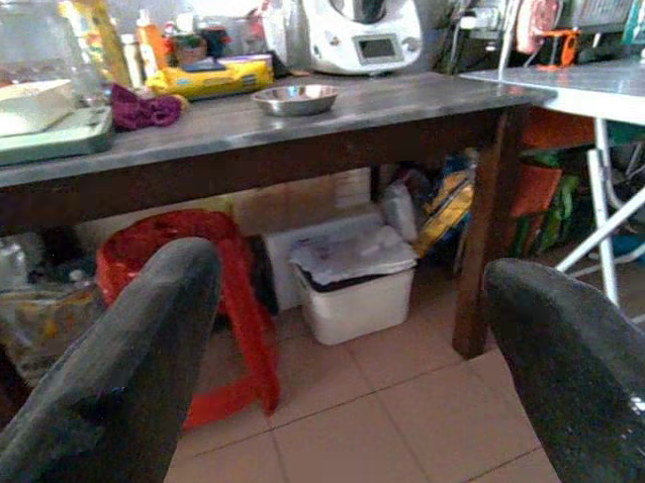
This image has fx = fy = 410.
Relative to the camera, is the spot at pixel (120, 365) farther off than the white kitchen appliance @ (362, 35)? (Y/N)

N

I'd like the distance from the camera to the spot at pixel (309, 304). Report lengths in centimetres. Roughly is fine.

112 cm

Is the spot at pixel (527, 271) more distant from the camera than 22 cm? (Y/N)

N

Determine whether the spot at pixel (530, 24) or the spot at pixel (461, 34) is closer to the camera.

the spot at pixel (530, 24)

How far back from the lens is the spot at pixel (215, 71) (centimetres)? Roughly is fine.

86 cm

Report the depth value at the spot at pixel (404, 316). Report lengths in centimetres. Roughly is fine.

123 cm

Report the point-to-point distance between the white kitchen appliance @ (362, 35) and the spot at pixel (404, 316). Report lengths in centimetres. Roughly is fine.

78 cm

